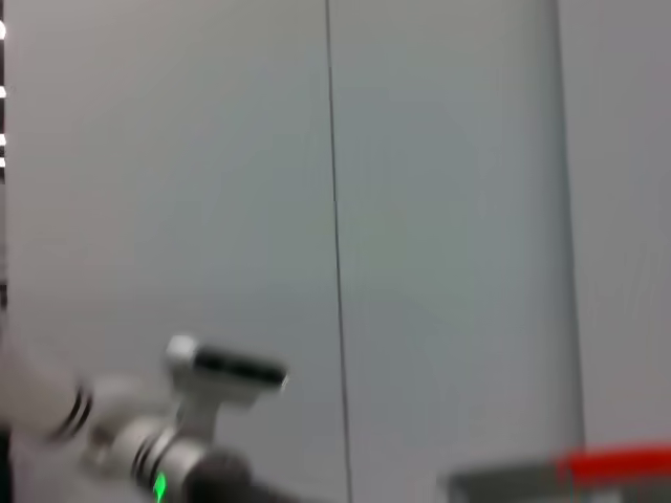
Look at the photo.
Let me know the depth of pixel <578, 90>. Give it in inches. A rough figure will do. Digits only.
33
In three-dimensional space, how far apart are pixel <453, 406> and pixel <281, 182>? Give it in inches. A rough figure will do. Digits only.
15
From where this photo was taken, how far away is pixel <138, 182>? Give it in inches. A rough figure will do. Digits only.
30
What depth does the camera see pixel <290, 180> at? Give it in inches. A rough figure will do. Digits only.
32
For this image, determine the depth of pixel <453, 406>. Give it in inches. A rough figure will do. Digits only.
34
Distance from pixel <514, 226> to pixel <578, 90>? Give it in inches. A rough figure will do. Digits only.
8
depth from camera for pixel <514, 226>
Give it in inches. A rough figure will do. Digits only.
35
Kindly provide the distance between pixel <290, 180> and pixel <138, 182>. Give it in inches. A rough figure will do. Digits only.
7
